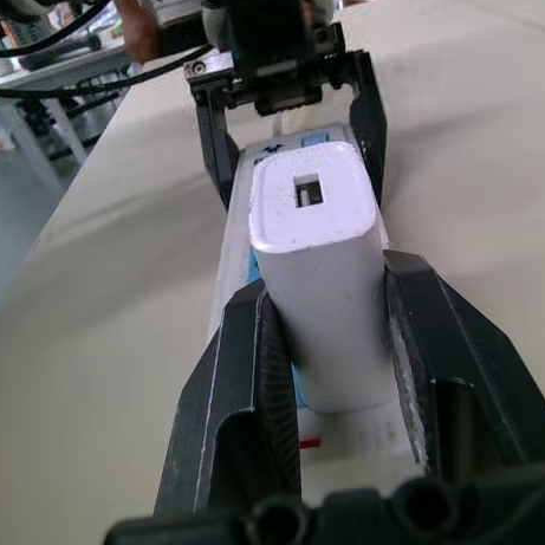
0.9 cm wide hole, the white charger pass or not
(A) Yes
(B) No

(B)

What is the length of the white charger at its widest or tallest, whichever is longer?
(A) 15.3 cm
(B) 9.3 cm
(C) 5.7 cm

(C)

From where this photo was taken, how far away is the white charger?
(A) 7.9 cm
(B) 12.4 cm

(A)

